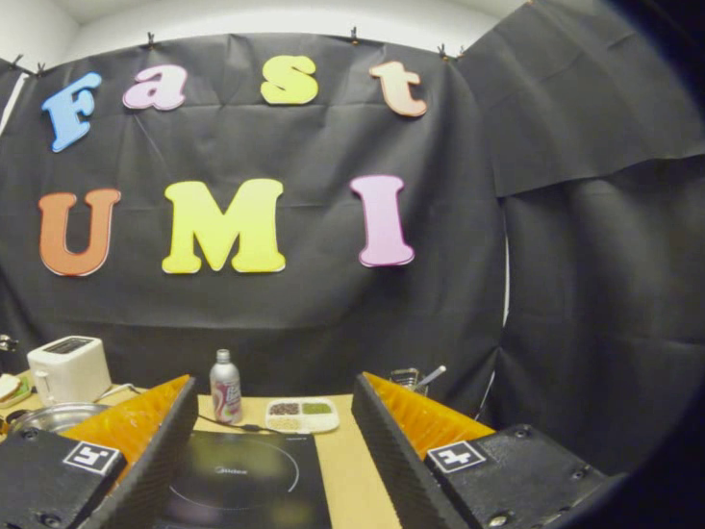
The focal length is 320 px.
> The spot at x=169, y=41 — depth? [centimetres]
Estimated at 75.7 cm.
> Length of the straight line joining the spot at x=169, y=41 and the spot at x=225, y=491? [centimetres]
~155.8 cm
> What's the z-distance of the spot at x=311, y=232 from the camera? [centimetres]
The camera is 89.5 cm from the spot at x=311, y=232.
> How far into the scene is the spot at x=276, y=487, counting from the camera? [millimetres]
The spot at x=276, y=487 sits about 325 mm away.
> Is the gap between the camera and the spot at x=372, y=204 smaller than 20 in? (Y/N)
N
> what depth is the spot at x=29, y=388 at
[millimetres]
That's 391 mm.
